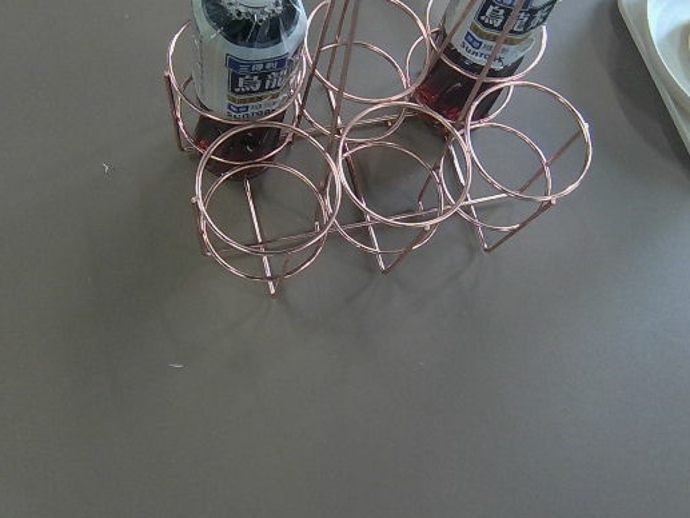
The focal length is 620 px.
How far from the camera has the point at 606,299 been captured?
514mm

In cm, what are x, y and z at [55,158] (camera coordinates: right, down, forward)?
(-22.2, -7.7, 47.0)

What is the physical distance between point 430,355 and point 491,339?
0.170 feet

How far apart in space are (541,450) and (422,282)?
0.503 feet

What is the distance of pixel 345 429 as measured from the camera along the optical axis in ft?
1.47

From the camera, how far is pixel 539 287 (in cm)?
50.7

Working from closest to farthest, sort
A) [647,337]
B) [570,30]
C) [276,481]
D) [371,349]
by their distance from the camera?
1. [276,481]
2. [371,349]
3. [647,337]
4. [570,30]

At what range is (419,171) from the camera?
52.0cm

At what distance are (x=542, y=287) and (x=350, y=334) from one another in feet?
0.54

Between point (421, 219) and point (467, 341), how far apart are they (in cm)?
10.4

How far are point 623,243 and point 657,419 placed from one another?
0.14 m

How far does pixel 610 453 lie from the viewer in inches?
18.76

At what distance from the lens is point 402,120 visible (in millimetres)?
494

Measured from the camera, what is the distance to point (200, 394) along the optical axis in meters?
0.44

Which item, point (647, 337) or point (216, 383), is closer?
point (216, 383)

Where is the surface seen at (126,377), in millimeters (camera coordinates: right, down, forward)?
(-154, 83, 434)

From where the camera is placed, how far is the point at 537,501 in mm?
457

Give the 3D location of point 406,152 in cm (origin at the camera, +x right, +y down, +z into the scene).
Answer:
(5.1, -8.9, 52.2)

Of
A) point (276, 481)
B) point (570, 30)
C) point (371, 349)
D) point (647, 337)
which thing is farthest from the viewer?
point (570, 30)

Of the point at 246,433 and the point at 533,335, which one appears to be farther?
the point at 533,335

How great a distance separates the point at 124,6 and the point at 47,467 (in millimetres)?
369

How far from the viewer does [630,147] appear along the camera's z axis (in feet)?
1.84

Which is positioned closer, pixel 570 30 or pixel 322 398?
pixel 322 398
